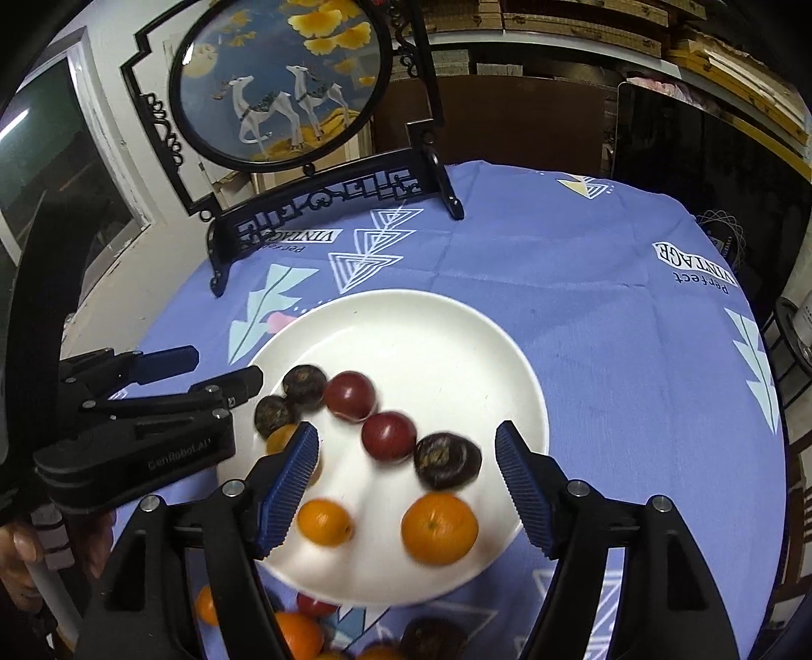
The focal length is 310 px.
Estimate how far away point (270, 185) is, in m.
1.213
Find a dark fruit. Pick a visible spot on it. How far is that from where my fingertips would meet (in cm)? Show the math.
Where the fingertips would meet: at (410, 431), depth ≈ 12.9 cm
Dark fruit: at (446, 459), depth ≈ 19.2 cm
Forward = object depth - fingertip depth = 19.2 - 12.9 = 6.3 cm
Right of the fingertips ≈ 2.4 cm
Down from the fingertips ≈ 3.7 cm
Total distance = √(forward² + right² + down²) = √(6.3² + 2.4² + 3.7²) = 7.7 cm
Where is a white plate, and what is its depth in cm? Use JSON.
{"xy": [441, 363], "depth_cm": 26.0}
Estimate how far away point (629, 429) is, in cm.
19.7
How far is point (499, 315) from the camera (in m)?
0.292
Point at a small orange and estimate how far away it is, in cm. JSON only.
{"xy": [438, 528], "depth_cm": 15.1}
